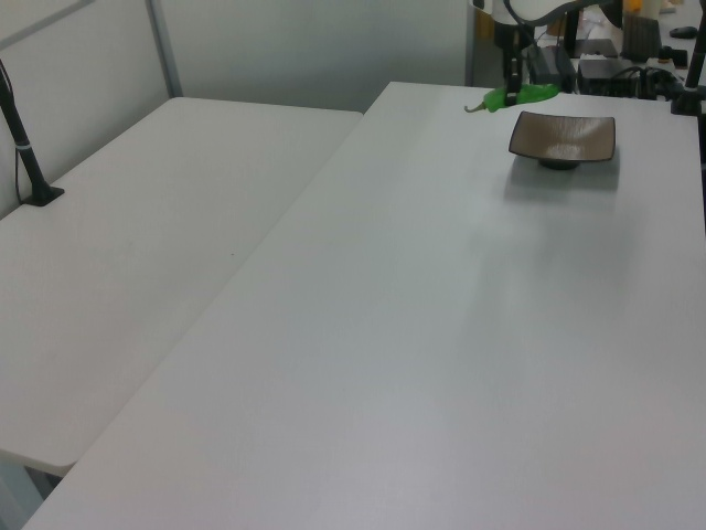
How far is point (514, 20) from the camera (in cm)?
119.1
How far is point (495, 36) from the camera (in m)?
1.250
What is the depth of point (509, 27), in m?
1.221
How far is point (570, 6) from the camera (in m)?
1.020
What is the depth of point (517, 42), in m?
1.230
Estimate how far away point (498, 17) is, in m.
1.204
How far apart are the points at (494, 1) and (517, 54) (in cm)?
11.0
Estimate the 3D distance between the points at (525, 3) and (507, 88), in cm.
25.2
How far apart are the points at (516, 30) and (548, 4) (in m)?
0.197
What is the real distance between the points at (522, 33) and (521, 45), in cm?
2.4
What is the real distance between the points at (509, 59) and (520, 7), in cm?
20.4
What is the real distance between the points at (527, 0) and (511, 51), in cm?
20.5
